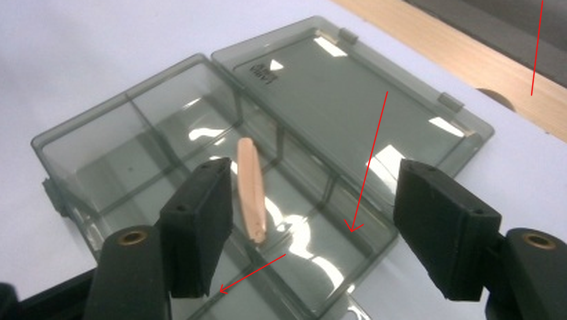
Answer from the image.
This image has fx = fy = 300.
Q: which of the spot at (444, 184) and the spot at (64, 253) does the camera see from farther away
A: The spot at (64, 253)
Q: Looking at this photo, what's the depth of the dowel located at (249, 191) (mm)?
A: Approx. 207 millimetres
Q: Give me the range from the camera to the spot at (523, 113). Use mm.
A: Approx. 290 millimetres
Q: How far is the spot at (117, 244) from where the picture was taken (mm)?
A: Approx. 63 millimetres
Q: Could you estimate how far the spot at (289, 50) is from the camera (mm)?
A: Approx. 298 millimetres
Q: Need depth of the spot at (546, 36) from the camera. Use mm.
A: Approx. 1345 millimetres
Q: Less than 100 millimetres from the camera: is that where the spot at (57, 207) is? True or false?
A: False
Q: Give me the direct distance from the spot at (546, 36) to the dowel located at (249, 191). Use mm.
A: Approx. 1771 millimetres
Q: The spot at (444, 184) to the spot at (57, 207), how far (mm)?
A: Approx. 207 millimetres
